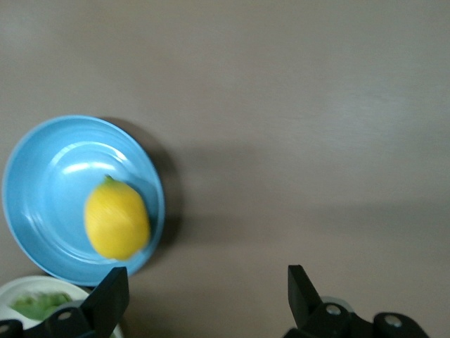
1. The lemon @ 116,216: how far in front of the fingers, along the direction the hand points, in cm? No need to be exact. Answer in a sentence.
The axial distance from the jaws to the lemon @ 116,216 is 12 cm.
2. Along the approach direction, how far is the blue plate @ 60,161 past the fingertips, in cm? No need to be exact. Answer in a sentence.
The gripper's remaining advance to be level with the blue plate @ 60,161 is 17 cm.
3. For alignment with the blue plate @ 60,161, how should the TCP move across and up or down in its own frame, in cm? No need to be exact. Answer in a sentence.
The alignment correction needed for the blue plate @ 60,161 in the gripper's frame is 19 cm to the left and 5 cm up.
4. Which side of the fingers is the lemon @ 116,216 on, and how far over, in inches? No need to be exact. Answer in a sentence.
Compared with the fingertips, the lemon @ 116,216 sits off to the side by 4 in to the left.
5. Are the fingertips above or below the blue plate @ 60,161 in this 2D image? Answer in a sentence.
In the 2D image, the fingertips are below the blue plate @ 60,161.
